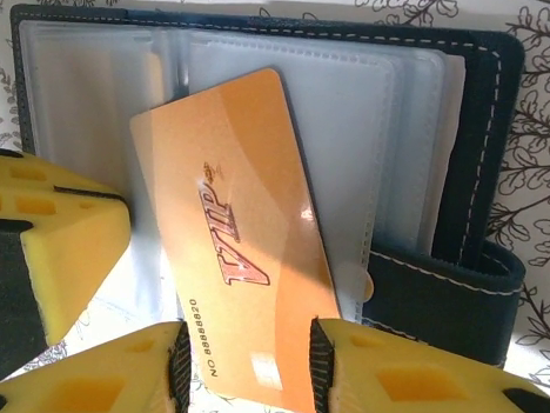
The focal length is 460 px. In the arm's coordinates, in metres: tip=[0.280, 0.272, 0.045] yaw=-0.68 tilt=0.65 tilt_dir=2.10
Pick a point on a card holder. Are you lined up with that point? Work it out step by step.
Card holder: at (449, 298)
Spot straight below the gripper: (297, 300)
Error right in the image ~ 0.034 m
Error up in the image ~ 0.011 m
Image right, in the arm's axes = (cos(yaw), sin(yaw)) = (cos(-0.68), sin(-0.68)) = (0.778, -0.629)
Image up, in the arm's axes = (-sin(yaw), cos(yaw)) = (0.629, 0.778)
Move = error right * image right + error up * image up = 0.034 * (0.778, -0.629) + 0.011 * (0.629, 0.778) = (0.033, -0.013) m
Goal = tip + move = (0.280, 0.272) + (0.033, -0.013) = (0.313, 0.259) m
Length of the move = sqrt(0.033**2 + (-0.013)**2) = 0.035 m
Lined up (within 0.02 m)? 0.035 >= 0.02, so no
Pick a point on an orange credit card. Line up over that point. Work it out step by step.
Orange credit card: at (216, 148)
Spot straight below the gripper: (297, 300)
Error right in the image ~ -0.022 m
Error up in the image ~ 0.035 m
Image right, in the arm's axes = (cos(yaw), sin(yaw)) = (cos(-0.68), sin(-0.68)) = (0.778, -0.629)
Image up, in the arm's axes = (-sin(yaw), cos(yaw)) = (0.629, 0.778)
Move = error right * image right + error up * image up = -0.022 * (0.778, -0.629) + 0.035 * (0.629, 0.778) = (0.005, 0.041) m
Goal = tip + move = (0.280, 0.272) + (0.005, 0.041) = (0.285, 0.313) m
Length of the move = sqrt(0.005**2 + 0.041**2) = 0.041 m
Already lined up (within 0.02 m)? 0.041 >= 0.02, so no
